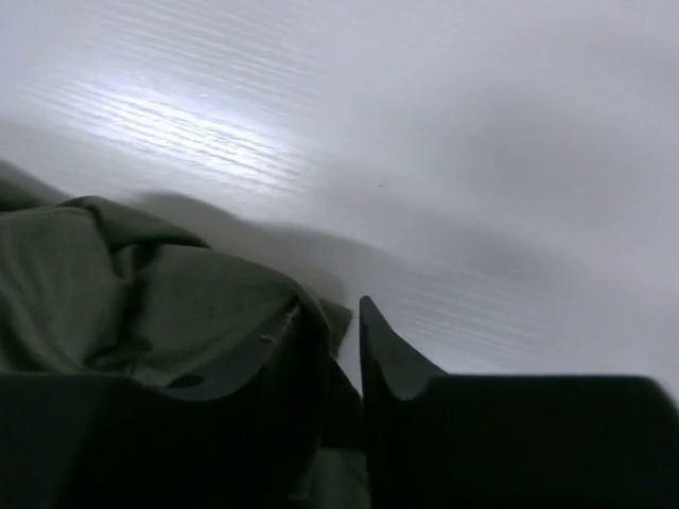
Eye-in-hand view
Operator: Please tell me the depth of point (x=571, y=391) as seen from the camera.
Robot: 3.3 centimeters.
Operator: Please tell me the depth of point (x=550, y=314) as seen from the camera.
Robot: 20.5 centimeters.
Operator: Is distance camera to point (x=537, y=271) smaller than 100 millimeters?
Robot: No.
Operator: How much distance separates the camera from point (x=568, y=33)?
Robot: 17.7 centimeters.
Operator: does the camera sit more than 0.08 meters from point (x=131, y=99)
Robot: Yes.
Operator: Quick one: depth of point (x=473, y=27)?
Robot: 17.7 centimeters.
